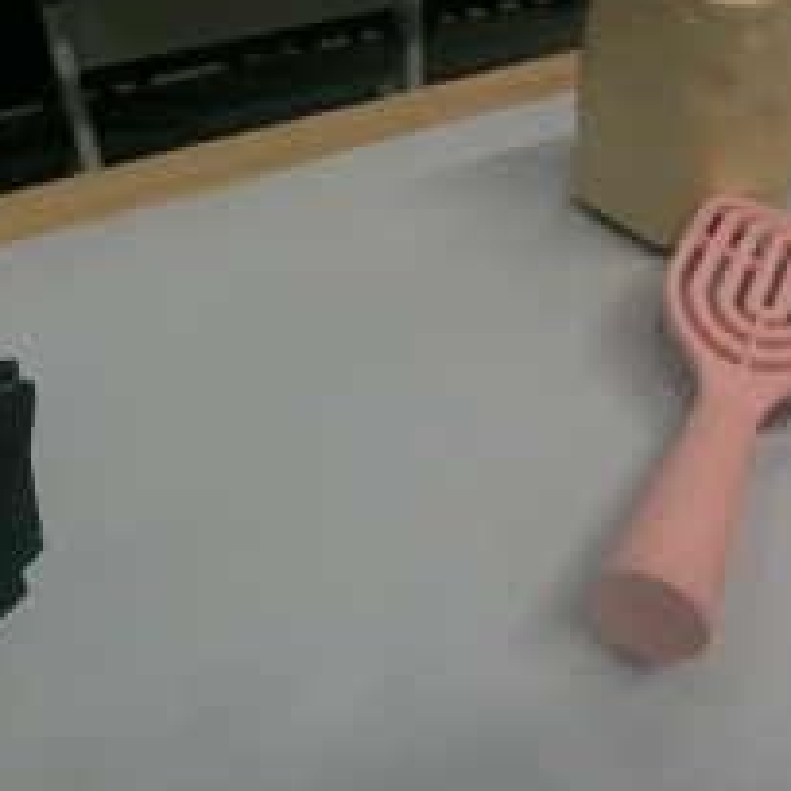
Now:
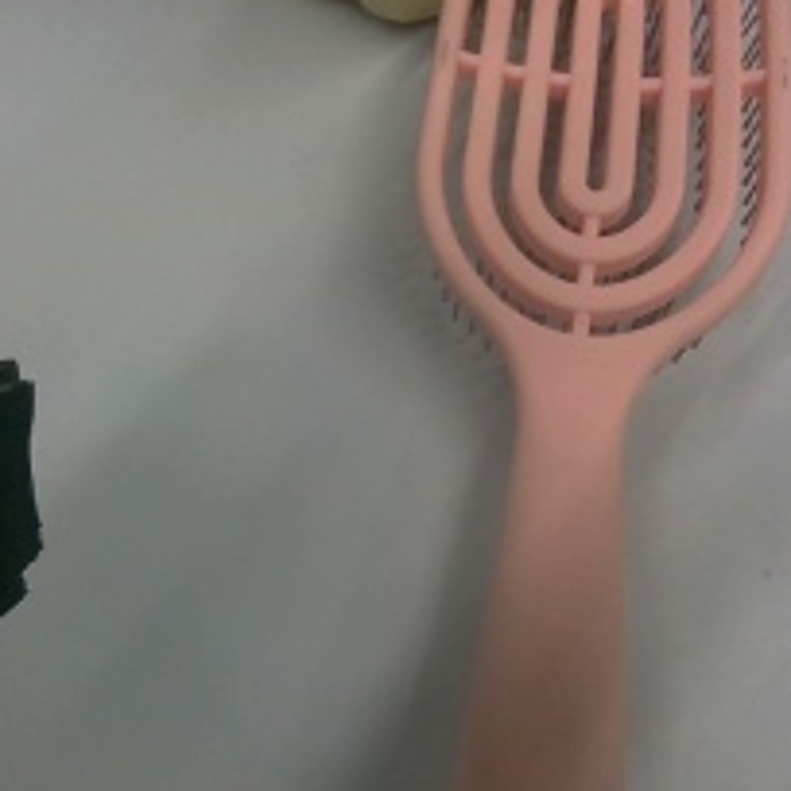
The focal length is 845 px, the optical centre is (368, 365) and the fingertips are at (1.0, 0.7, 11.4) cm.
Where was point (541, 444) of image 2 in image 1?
[709, 405]
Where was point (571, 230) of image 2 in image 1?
[749, 321]
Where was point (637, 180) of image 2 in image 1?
out of view
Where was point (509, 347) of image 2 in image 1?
[700, 366]
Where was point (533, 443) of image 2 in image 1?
[702, 409]
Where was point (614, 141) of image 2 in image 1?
[781, 292]
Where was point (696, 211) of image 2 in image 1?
out of view
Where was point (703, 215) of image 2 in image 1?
out of view
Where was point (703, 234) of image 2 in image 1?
out of view
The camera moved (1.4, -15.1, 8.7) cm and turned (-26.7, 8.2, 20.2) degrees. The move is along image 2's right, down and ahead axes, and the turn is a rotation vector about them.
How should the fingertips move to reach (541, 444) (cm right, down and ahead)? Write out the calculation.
In image 1: (709, 405)
Lens distortion: small
Without the rotation = (709, 405) rotated by (26.7, -8.2, -20.2) degrees = (527, -109)
Parallax in y = -109 - 444 = -553 px
Pixels from centre = -109 - 365 = -474 px
Depth = (focal length * move down - pixels from centre * move ahead) / parallax = (845 * (-15.1) - (-474) * 8.7) / (-553) = (-12759.5 - (-4123.8)) / (-553) = -8635.7 / (-553) = 15.6 cm
Right of the camera = (x - centre x) * depth / focal length = (541 - 368) * 15.6 / 845 = 3.2 cm
Down from the camera = (y - centre y) * depth / focal length = (444 - 365) * 15.6 / 845 = 1.5 cm
Offset = (right, down, depth) - fingertips = (3.2, 1.5, 15.6) - (1.0, 0.7, 11.4) = (2.2, 0.8, 4.2) cm
Is that point where the fingertips would close? no
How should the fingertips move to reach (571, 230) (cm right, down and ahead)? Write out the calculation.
In image 1: (749, 321)
Lens distortion: small
Without the rotation = (749, 321) rotated by (26.7, -8.2, -20.2) degrees = (549, -228)
Parallax in y = -228 - 230 = -458 px
Pixels from centre = -228 - 365 = -593 px
Depth = (focal length * move down - pixels from centre * move ahead) / parallax = (845 * (-15.1) - (-593) * 8.7) / (-458) = (-12759.5 - (-5159.1)) / (-458) = -7600.4 / (-458) = 16.6 cm
Right of the camera = (x - centre x) * depth / focal length = (571 - 368) * 16.6 / 845 = 4.0 cm
Down from the camera = (y - centre y) * depth / focal length = (230 - 365) * 16.6 / 845 = -2.7 cm
Offset = (right, down, depth) - fingertips = (4.0, -2.7, 16.6) - (1.0, 0.7, 11.4) = (3.0, -3.4, 5.2) cm
Is that point where the fingertips would close? no
